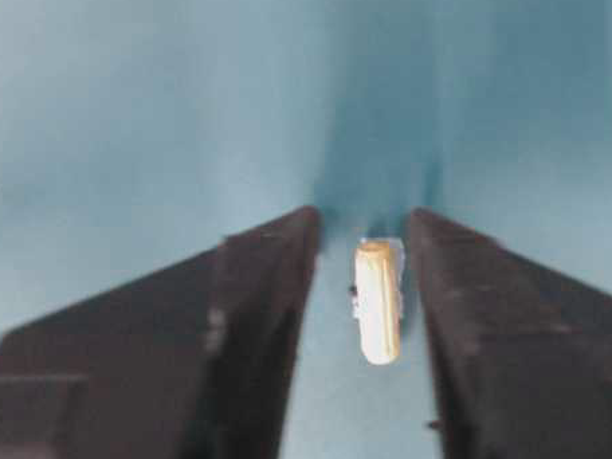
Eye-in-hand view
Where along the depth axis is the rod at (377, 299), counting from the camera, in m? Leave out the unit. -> 0.142
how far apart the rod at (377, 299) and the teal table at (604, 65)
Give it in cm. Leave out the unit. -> 5.3
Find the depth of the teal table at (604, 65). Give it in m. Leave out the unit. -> 0.142
